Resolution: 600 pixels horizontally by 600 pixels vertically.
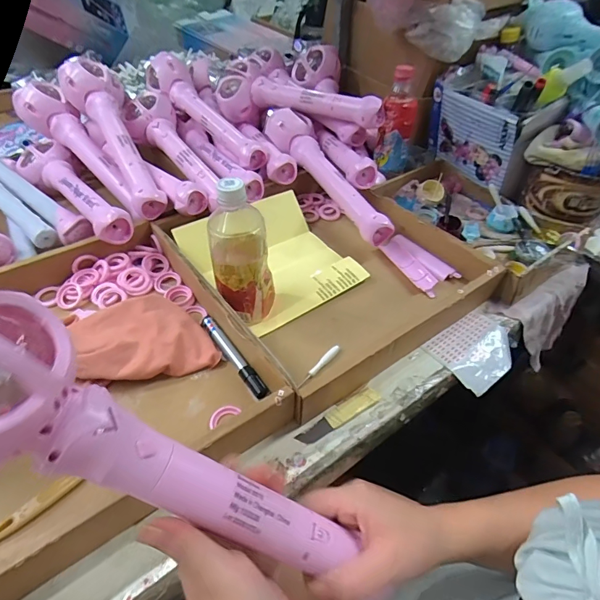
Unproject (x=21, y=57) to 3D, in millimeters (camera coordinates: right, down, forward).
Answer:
(-720, -626, 1047)

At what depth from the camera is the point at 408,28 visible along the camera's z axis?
2.205 feet

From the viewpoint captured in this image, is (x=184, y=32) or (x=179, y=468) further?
(x=184, y=32)

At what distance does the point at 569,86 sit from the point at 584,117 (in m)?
0.05

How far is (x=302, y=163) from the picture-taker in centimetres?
71.4

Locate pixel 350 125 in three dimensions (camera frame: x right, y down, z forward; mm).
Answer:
(87, -298, 693)

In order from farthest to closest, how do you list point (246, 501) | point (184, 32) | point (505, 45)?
1. point (184, 32)
2. point (505, 45)
3. point (246, 501)

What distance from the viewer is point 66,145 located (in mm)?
691

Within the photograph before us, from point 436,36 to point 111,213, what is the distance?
0.57 meters

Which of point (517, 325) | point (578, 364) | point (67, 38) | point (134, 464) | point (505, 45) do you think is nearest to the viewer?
point (134, 464)

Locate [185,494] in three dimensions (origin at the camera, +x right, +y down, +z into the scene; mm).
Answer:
(-69, 117, 244)

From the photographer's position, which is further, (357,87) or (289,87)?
(357,87)

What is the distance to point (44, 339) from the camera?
0.22m

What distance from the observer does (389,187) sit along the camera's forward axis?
719mm

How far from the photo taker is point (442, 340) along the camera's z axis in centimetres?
52.3

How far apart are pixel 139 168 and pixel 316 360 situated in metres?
0.40

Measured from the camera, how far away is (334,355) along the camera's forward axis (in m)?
0.49

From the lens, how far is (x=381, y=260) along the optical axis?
61.9cm

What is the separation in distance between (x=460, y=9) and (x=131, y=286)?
2.132 ft

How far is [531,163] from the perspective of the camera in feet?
2.11

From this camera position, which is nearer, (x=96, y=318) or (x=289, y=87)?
(x=96, y=318)

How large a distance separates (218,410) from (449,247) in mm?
407

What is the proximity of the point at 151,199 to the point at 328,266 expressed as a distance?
0.27 meters
